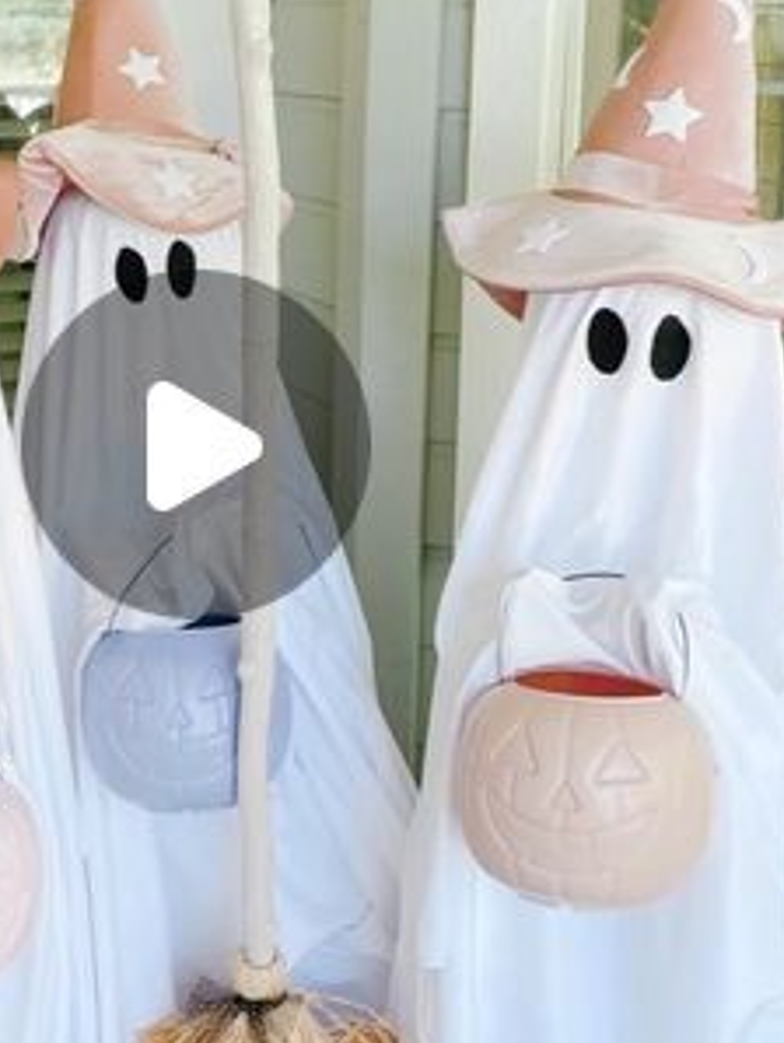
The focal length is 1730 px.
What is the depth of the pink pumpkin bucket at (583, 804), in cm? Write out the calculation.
Opposite edges: (453, 788), (713, 788)
True size ≈ 20.3 cm
Size in the image = 713 − 453 = 260 px
Distance = focal length × true size / size in the image = 1730 × 20.3 / 260 = 135.1 cm
